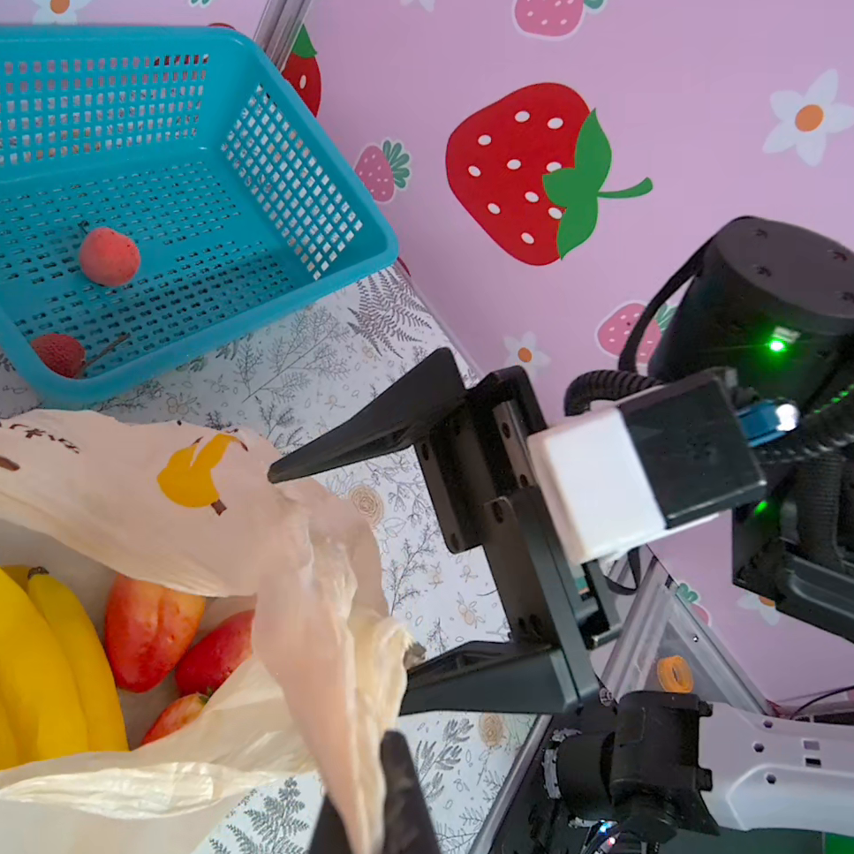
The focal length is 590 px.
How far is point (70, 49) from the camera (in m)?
0.458
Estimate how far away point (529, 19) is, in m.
0.579
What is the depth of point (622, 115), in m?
0.564
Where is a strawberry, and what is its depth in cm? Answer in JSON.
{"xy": [532, 200], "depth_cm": 64.9}
